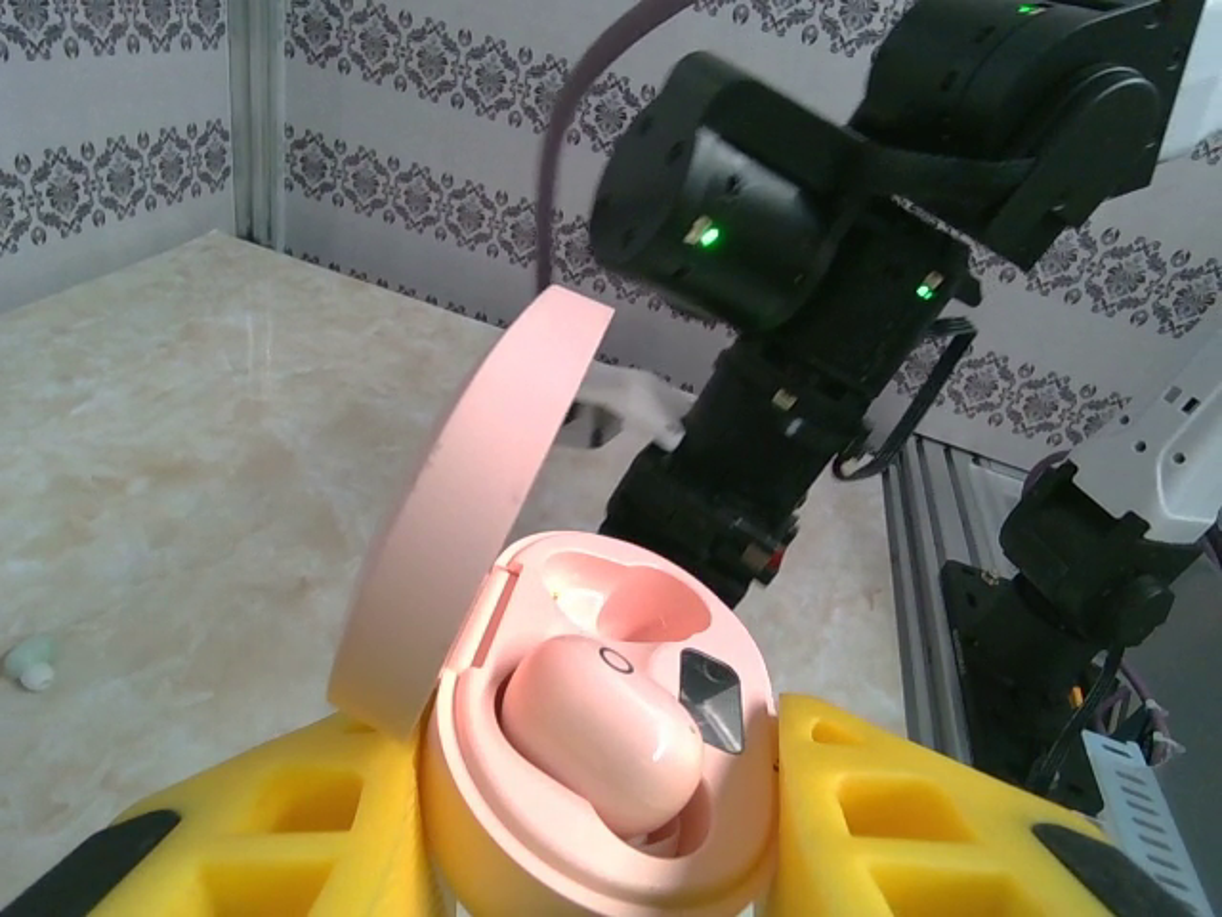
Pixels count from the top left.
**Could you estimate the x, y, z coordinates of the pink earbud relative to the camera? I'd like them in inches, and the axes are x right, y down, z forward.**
(0.0, 0.9, 2.7)

